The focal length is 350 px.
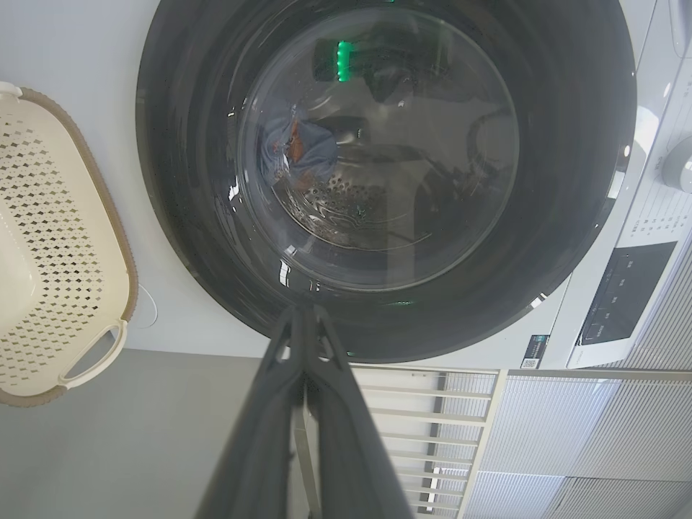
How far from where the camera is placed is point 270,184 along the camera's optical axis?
40.9 cm

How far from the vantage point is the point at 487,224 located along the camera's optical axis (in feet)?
1.227

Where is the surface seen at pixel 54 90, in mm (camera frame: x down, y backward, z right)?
(-186, -346, -319)

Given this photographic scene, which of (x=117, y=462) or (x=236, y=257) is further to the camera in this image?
(x=117, y=462)

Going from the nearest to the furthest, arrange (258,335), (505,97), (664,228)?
1. (505,97)
2. (664,228)
3. (258,335)

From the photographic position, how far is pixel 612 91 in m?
0.270

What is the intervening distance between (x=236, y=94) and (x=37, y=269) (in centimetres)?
37.2

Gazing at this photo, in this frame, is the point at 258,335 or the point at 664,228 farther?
the point at 258,335

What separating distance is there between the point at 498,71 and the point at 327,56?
0.155 meters

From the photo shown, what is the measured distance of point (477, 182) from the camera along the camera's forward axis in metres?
0.358

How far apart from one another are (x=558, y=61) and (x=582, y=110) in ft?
0.138

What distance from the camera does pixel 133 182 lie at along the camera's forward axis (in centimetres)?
39.4

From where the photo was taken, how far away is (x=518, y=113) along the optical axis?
311 mm

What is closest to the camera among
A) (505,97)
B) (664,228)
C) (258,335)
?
(505,97)

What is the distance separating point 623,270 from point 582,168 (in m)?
0.188

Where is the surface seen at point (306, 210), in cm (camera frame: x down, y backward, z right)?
(-5.8, -42.4, -4.7)

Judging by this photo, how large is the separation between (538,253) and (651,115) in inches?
5.93

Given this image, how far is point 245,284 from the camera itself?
40.3 centimetres

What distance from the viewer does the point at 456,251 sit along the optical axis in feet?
1.308

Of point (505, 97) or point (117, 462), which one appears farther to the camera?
point (117, 462)

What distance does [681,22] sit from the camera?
10.82 inches

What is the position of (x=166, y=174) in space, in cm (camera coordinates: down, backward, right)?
(-8.5, -33.7, -17.9)

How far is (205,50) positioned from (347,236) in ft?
0.812
